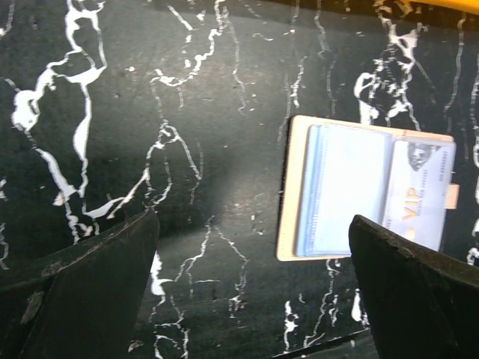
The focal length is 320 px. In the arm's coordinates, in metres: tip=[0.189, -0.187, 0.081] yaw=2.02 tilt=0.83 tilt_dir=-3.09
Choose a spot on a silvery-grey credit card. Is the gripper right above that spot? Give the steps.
Silvery-grey credit card: pixel (421, 167)
Going straight down, the gripper lands at: (212, 197)
Gap right in the picture: about 0.168 m
Gap up in the picture: about 0.015 m
Picture right, in the arm's axes = (cos(yaw), sin(yaw)) = (cos(2.02), sin(2.02)) = (-0.434, 0.901)
Picture up, in the arm's axes = (-sin(yaw), cos(yaw)) = (-0.901, -0.434)
Move = gap right * picture right + gap up * picture up = 0.168 * (-0.434, 0.901) + 0.015 * (-0.901, -0.434) = (-0.086, 0.145) m
New position = tip + move = (0.189, -0.187) + (-0.086, 0.145) = (0.103, -0.042) m
Distance to move = sqrt((-0.086)^2 + 0.145^2) = 0.169 m
Lined up (within 0.02 m)? 0.169 >= 0.02, so no
